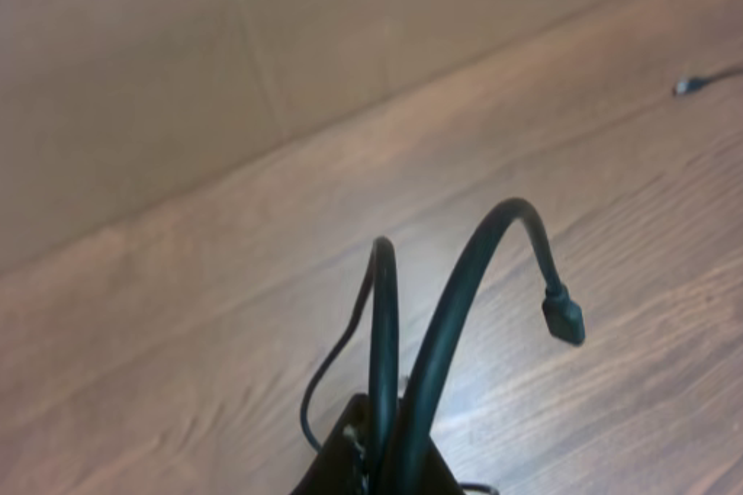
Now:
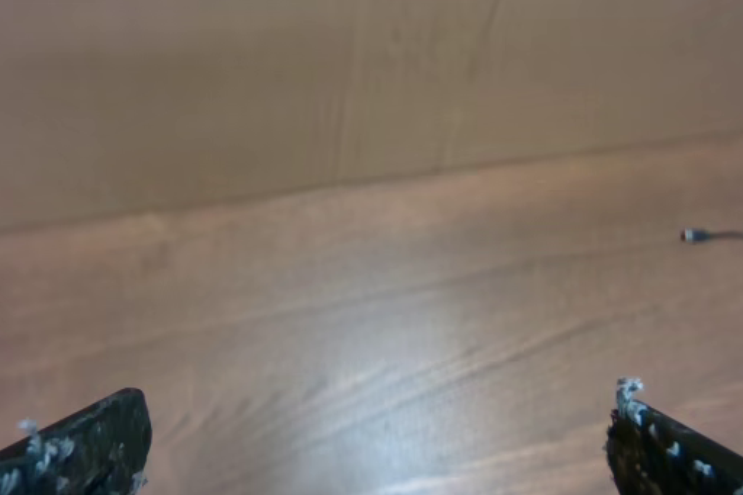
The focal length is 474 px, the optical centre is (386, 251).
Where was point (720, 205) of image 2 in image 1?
[712, 42]
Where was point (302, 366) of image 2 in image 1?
[296, 339]
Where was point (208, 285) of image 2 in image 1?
[182, 284]
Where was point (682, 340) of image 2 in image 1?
[695, 204]
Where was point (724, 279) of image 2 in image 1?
[731, 124]
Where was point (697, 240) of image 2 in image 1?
[691, 89]
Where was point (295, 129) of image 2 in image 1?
[213, 97]
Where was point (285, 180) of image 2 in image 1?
[228, 154]
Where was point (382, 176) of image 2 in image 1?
[331, 119]
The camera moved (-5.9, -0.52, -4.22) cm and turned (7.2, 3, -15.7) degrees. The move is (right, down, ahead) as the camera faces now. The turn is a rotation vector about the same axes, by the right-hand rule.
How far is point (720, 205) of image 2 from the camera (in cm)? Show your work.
Same point in image 1: (712, 42)
Lens distortion: small
With the camera's turn undone = (712, 42) rotated by (-7.2, -3, 15.7) degrees = (700, 199)
Shift in x = 700 - 720 = -20 px
Pixels from centre = 700 - 386 = 314 px
Depth = (focal length * move right - pixels from centre * move ahead) / shift = (474 * (-5.9) - 314 * (-4.22)) / (-20) = (-2796.6 - (-1325.08)) / (-20) = -1471.52 / (-20) = 73.6 cm
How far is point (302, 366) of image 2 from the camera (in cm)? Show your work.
Same point in image 1: (296, 339)
Lens distortion: small
With the camera's turn undone = (296, 339) rotated by (-7.2, -3, 15.7) degrees = (238, 371)
Shift in x = 238 - 302 = -64 px
Pixels from centre = 238 - 386 = -148 px
Depth = (focal length * move right - pixels from centre * move ahead) / shift = (474 * (-5.9) - (-148) * (-4.22)) / (-64) = (-2796.6 - 624.56) / (-64) = -3421.16 / (-64) = 53.5 cm
